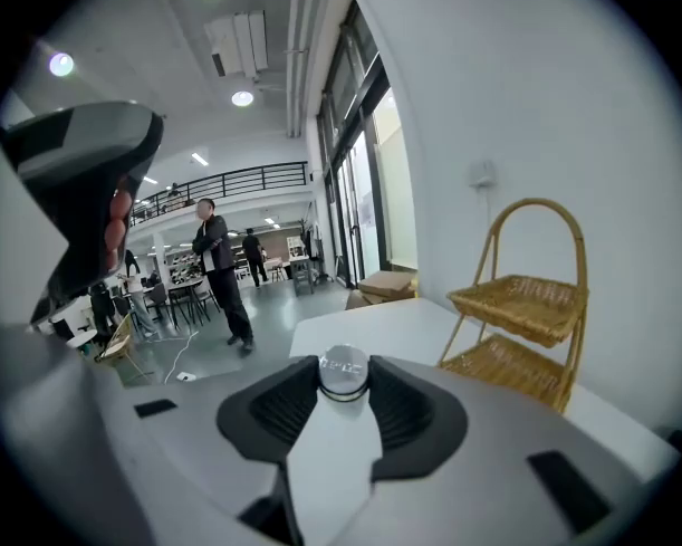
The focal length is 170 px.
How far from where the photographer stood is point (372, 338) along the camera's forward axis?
1.710 feet

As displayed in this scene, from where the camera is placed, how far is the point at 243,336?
1810mm

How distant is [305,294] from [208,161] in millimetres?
5400

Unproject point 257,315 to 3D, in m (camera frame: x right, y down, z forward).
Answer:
(-1.473, 0.746, 2.757)

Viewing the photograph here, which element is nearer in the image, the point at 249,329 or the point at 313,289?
the point at 249,329

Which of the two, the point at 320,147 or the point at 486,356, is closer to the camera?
the point at 486,356

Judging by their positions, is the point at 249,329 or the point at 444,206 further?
the point at 249,329

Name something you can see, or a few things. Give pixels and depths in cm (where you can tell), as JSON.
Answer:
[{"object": "table", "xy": [373, 323], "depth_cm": 62.1}, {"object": "basket", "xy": [530, 318]}]

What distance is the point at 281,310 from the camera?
9.392 ft

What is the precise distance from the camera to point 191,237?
15.305 feet

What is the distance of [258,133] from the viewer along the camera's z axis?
424.0 centimetres

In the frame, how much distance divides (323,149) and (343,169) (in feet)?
6.437

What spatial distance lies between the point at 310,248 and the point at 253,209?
9.086 feet

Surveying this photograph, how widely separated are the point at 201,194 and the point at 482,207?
6.633 meters

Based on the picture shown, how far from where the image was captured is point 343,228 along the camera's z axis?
10.932ft

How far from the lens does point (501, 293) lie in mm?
215

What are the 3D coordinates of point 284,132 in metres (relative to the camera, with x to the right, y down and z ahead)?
(-1.889, -4.598, 4.427)

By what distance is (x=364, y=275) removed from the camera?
104.92 inches
